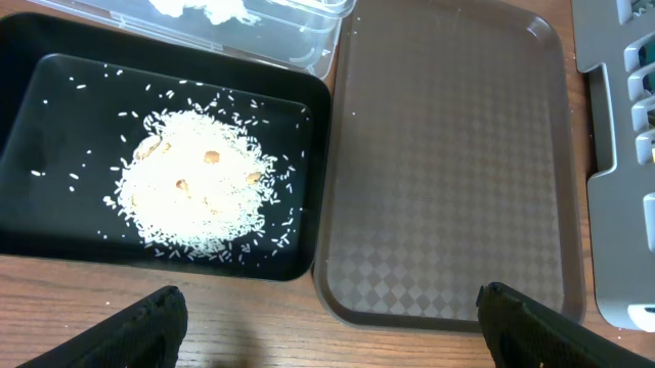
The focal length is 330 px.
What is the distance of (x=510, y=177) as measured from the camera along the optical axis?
0.384 m

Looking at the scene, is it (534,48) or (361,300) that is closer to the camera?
(361,300)

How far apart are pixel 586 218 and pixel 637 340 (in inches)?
5.67

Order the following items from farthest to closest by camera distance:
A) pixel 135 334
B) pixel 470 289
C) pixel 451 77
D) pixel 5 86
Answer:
pixel 451 77 > pixel 470 289 > pixel 5 86 > pixel 135 334

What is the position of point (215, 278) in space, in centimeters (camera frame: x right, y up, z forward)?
(-10.0, -8.2, 28.7)

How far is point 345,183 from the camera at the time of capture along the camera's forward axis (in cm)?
33.2

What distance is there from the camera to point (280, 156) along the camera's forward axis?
0.322 metres

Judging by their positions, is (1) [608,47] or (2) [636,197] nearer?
(2) [636,197]

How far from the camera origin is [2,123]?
265 millimetres

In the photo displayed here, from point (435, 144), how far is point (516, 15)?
238mm

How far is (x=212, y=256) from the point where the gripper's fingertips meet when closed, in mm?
219

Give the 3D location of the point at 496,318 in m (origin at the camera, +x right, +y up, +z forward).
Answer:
(0.044, -0.036, 0.087)

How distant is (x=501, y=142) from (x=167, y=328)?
1.322 ft

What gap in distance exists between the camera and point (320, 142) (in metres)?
0.319

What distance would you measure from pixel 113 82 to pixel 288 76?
15.9cm

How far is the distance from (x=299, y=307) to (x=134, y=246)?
14.9 cm

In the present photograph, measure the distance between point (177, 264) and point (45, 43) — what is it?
224mm

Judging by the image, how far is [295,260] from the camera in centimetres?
30.3

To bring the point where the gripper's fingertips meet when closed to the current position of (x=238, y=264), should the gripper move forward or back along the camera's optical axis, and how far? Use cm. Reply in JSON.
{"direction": "forward", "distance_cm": 19.5}

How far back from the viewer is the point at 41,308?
252mm

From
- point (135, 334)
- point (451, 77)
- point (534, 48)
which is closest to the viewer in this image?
point (135, 334)

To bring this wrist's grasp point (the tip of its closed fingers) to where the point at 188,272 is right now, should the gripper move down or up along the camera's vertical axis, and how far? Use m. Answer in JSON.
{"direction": "down", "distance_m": 0.036}

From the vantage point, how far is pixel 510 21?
0.442 metres

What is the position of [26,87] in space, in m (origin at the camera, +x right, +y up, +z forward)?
(-0.259, 0.083, 0.280)

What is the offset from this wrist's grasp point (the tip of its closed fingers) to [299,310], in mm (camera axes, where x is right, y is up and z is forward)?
(-27, -79, 202)

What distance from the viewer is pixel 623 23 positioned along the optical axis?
1.345 feet

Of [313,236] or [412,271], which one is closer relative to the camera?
[313,236]
